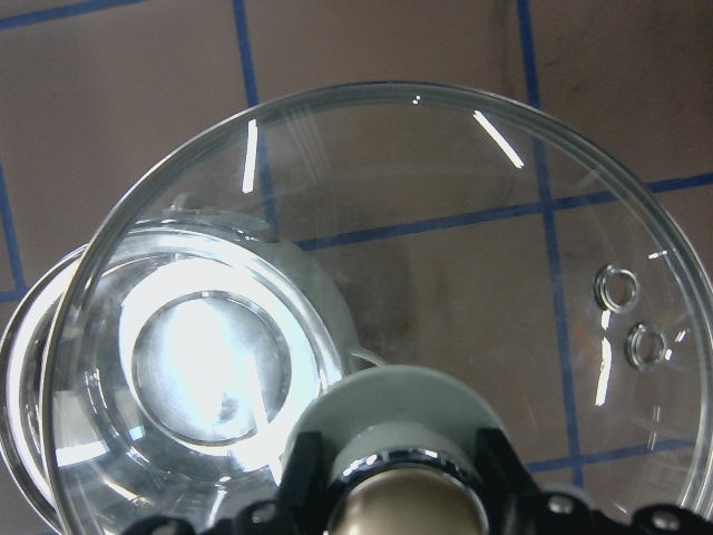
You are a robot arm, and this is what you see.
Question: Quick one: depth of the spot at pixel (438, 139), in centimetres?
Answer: 38.1 cm

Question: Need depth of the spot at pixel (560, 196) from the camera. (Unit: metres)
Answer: 0.413 m

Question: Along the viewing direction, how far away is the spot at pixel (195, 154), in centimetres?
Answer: 17.7 cm

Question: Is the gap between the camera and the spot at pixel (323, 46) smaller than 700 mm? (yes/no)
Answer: Yes

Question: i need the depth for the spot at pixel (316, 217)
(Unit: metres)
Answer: 0.426 m

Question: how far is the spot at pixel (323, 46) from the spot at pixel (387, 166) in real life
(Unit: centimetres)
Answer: 12.7 cm

